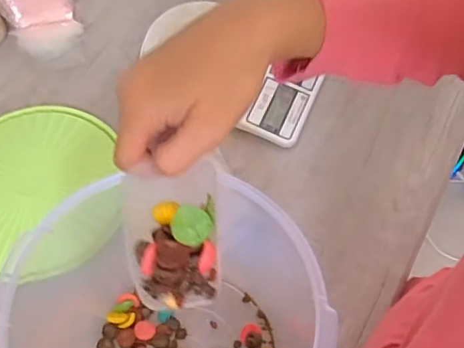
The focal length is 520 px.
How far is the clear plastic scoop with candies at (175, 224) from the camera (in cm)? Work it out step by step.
Edges: (200, 160), (202, 305)
Real size: about 8.0 cm
Size in the image = sqrt((202 - 200)^2 + (305 - 160)^2) = 145 px
Distance = focal length * real size / size in the image = 520 * 8.0 / 145 = 28.7 cm
